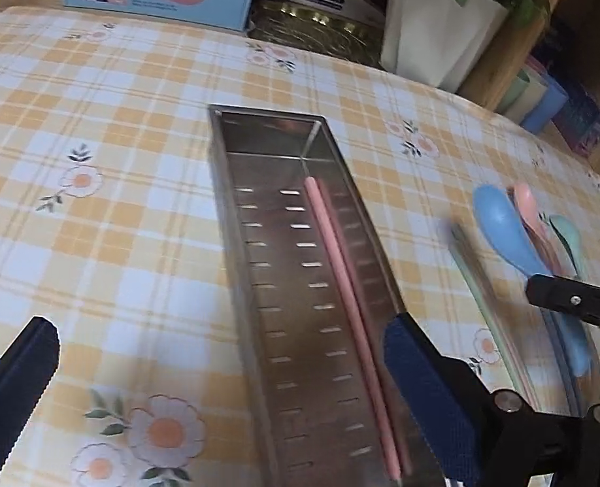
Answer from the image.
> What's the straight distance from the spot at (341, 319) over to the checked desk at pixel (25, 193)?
Roughly 23.2 cm in a straight line.
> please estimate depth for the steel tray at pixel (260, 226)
The steel tray at pixel (260, 226) sits about 28.1 cm away.
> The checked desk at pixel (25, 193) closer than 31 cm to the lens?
Yes.
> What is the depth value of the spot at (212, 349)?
Maybe 21.8 cm.
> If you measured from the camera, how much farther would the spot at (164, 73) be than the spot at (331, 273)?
About 7.5 cm further away.
